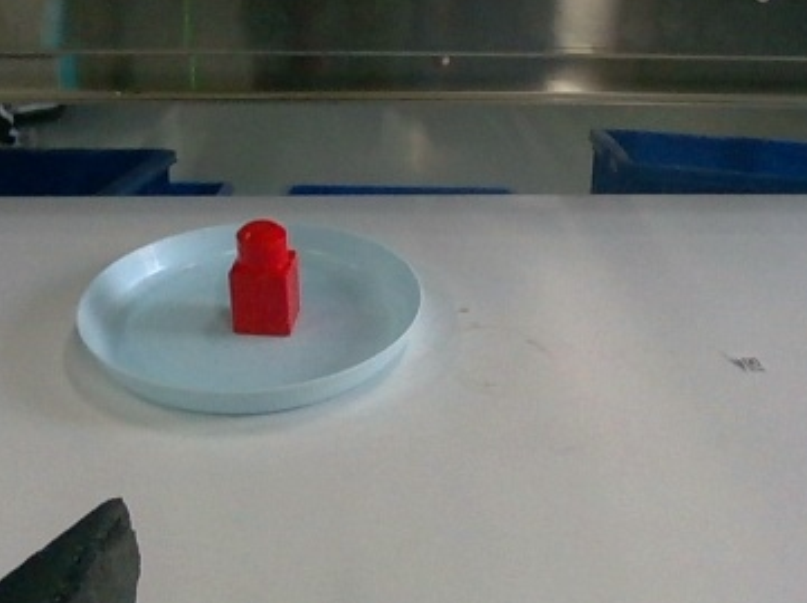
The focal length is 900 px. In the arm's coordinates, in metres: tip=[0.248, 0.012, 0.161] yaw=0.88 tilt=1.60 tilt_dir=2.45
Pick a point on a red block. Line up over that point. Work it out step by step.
Red block: at (267, 278)
Where the gripper would land: below the image
Gap right in the image ≈ -0.093 m
Gap up in the image ≈ 0.337 m
Image right, in the arm's axes = (cos(yaw), sin(yaw)) = (cos(0.88), sin(0.88)) = (0.637, 0.771)
Image up, in the arm's axes = (-sin(yaw), cos(yaw)) = (-0.771, 0.637)
Move = gap right · image right + gap up · image up = -0.093 · (0.637, 0.771) + 0.337 · (-0.771, 0.637) = (-0.319, 0.143) m
Goal = tip + move = (0.248, 0.012) + (-0.319, 0.143) = (-0.071, 0.155) m
Length of the move = √((-0.319)² + 0.143²) = 0.350 m
Lined up before the move (within 0.02 m)? 0.350 ≥ 0.02, so no
